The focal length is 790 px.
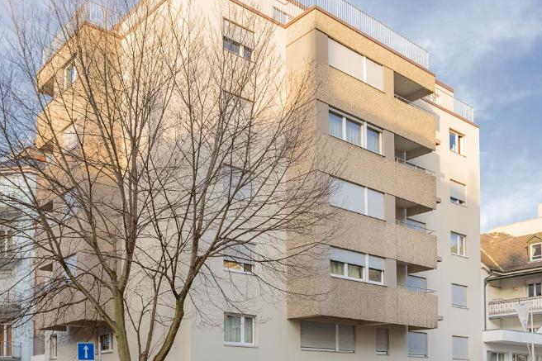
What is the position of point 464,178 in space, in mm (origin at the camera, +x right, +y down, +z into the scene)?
(9802, -127, 40138)

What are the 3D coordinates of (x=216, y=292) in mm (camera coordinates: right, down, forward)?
(-1789, 3684, 25960)

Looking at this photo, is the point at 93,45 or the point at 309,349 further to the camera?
the point at 309,349

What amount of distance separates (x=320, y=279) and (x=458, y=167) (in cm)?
1524

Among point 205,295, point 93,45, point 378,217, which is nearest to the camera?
point 93,45

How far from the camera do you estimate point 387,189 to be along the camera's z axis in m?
31.7

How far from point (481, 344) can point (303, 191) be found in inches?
749

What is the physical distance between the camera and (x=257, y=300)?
2717cm

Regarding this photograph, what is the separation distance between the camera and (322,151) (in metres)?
28.2

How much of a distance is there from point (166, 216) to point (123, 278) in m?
3.14

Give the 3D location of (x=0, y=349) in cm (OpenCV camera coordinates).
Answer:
(-1544, 962, 4449)

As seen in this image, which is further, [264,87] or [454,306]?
[454,306]

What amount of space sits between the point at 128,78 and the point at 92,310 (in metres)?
9.03

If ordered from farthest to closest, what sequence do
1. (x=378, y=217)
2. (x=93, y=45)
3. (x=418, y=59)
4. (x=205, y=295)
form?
(x=418, y=59)
(x=378, y=217)
(x=205, y=295)
(x=93, y=45)

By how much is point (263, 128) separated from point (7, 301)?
380 inches

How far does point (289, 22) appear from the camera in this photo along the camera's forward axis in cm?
3011

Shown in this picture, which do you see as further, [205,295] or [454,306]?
[454,306]

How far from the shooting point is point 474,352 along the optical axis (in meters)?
37.9

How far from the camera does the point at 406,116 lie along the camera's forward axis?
3355cm

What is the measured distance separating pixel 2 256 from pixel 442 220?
22370 mm

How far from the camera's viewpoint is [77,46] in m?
21.2

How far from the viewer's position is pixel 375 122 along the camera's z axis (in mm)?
31631

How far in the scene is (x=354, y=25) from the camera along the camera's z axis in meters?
32.7
